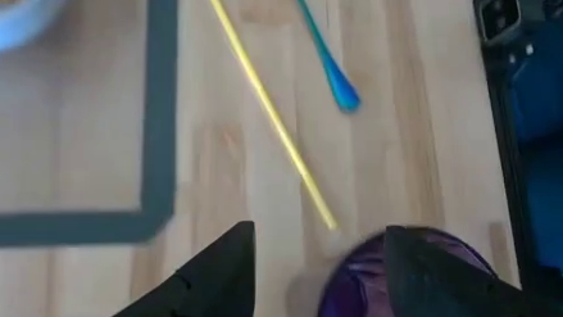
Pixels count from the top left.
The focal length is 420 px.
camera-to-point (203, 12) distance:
0.361m
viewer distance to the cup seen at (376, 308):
0.321m
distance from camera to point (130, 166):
0.320m
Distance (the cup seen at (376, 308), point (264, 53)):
0.230m
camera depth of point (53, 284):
0.292m
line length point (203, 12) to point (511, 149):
0.302m
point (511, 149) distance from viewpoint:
0.375m
